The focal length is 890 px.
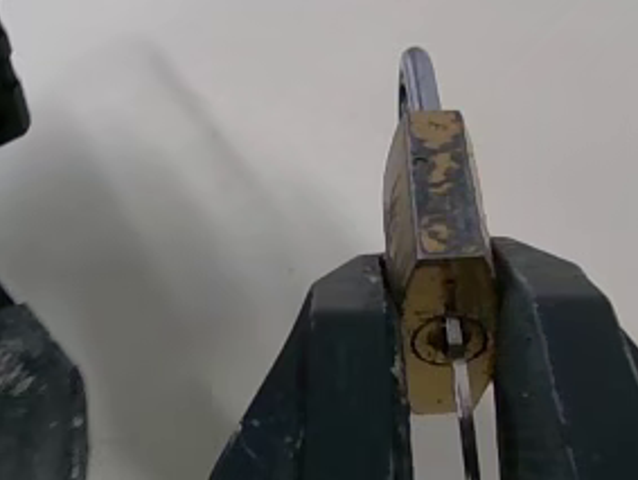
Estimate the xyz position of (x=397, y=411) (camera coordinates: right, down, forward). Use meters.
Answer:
(0.006, 0.013, 0.070)

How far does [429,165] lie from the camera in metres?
0.095

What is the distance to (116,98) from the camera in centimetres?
34.6

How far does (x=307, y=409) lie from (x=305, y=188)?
200mm

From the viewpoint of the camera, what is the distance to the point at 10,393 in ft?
0.397

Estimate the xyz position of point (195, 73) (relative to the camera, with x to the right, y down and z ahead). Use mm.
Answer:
(-46, -63, 334)

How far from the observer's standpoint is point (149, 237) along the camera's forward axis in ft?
0.930

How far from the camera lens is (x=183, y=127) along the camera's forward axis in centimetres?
31.6

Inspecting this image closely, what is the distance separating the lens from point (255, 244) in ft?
0.858

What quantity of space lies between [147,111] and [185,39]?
1.58 inches

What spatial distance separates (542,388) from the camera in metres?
0.072

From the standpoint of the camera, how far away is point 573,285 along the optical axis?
8.2 cm

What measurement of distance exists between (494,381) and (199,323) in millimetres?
171

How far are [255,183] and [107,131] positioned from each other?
3.29 inches

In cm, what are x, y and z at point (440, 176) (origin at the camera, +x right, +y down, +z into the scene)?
(1.3, -0.7, 9.4)

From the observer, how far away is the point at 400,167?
0.102 m
